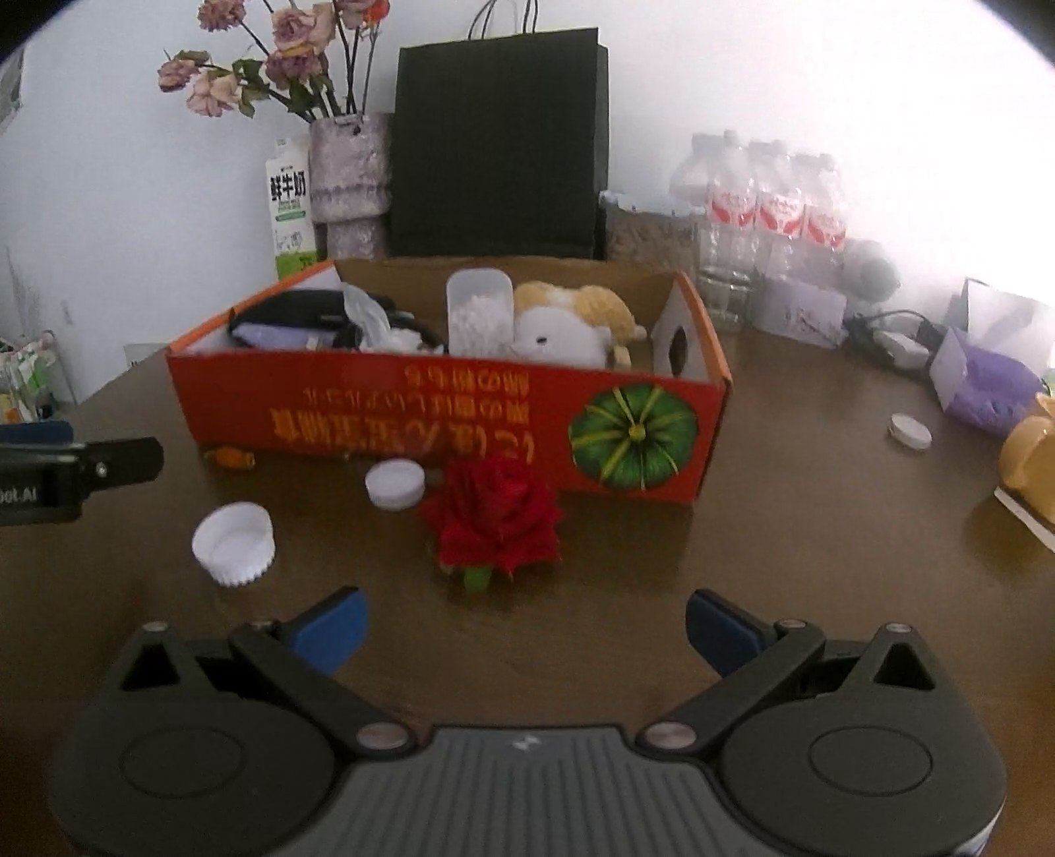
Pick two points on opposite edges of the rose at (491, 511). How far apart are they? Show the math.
True span ≈ 4.8 cm
Edge pixels: (488, 569), (495, 455)
Span in the image = sqrt((495 - 488)^2 + (569 - 455)^2) = 114 px
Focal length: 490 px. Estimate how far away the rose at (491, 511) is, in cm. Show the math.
Depth = focal length * true span / span in the image = 490 * 4.8 / 114 = 20.6 cm
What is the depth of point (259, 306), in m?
0.280
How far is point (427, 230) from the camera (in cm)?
54.4
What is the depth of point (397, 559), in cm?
21.2
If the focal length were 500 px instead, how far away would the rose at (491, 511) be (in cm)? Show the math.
Depth = focal length * true span / span in the image = 500 * 4.8 / 114 = 21.1 cm
